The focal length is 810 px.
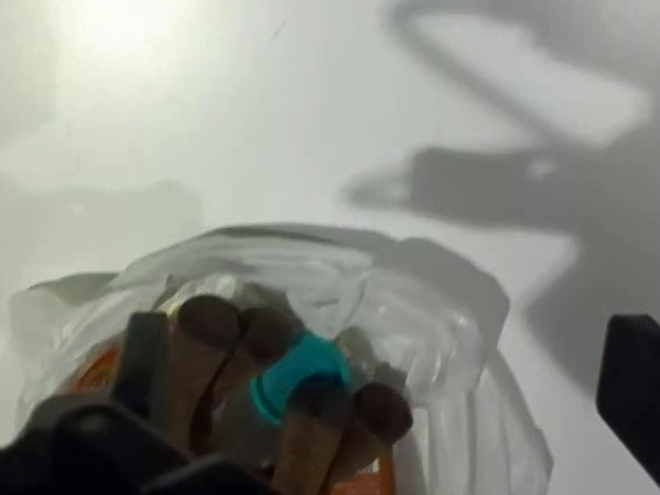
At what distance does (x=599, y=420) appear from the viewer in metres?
0.47

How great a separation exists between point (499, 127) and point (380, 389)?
148mm

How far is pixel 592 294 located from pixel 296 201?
16.6 centimetres

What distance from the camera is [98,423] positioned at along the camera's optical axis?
0.363ft

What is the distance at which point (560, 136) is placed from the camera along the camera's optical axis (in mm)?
428

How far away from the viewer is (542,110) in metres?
0.42

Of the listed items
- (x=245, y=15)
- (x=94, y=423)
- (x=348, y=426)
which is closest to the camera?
(x=94, y=423)

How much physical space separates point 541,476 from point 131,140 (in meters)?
0.29

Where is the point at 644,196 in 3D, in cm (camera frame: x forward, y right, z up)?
(43.8, 16.0, 2.6)

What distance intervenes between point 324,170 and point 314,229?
1.32 inches

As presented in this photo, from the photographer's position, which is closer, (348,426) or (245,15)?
(348,426)

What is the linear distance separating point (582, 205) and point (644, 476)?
6.45 inches

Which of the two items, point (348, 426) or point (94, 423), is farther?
point (348, 426)

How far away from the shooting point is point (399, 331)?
0.43m

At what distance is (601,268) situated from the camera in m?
0.45

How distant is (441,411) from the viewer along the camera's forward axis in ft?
1.41

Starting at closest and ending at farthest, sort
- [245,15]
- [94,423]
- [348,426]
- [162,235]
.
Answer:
1. [94,423]
2. [348,426]
3. [245,15]
4. [162,235]

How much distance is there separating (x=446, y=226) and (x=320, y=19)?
12.8 centimetres

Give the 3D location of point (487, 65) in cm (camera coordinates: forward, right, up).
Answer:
(41.7, 7.8, 9.2)

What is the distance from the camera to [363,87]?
42.0 centimetres

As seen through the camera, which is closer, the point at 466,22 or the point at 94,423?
the point at 94,423

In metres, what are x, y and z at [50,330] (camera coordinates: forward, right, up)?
(0.460, -0.164, -0.049)

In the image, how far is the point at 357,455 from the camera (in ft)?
1.23
